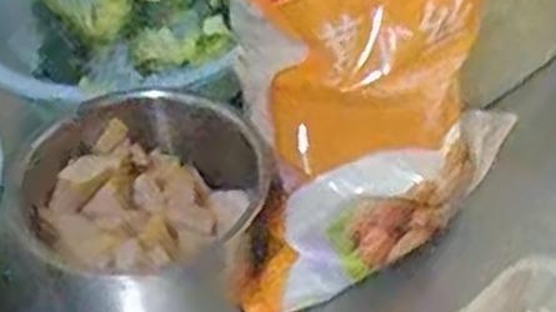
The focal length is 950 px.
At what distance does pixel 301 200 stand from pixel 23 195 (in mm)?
150

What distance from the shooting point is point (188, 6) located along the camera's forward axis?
0.71m

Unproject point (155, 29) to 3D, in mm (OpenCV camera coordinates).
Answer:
(-87, -90, 686)

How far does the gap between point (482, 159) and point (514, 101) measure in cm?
6.4

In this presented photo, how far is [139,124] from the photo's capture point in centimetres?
55.1

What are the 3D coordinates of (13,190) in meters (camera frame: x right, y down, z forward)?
(-0.142, 0.019, 0.515)

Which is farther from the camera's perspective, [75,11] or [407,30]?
[75,11]

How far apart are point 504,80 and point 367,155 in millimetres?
178

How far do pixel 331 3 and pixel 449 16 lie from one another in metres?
0.06

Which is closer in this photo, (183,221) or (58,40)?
(183,221)

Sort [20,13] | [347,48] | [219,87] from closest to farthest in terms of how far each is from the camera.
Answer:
1. [347,48]
2. [219,87]
3. [20,13]

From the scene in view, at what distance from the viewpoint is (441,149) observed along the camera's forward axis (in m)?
0.50

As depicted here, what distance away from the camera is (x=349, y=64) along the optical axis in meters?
0.47

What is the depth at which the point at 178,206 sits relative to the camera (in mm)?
538

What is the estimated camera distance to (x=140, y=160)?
546mm

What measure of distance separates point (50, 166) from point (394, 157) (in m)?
0.19

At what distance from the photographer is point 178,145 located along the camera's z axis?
55.7 cm

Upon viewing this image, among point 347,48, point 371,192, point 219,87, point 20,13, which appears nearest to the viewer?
point 347,48

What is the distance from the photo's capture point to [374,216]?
52.1 cm

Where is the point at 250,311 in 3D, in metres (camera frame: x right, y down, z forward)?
(-0.016, 0.088, 0.538)

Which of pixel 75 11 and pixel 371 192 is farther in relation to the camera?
pixel 75 11

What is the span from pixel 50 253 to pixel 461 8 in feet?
0.82

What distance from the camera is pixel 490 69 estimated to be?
2.035 feet
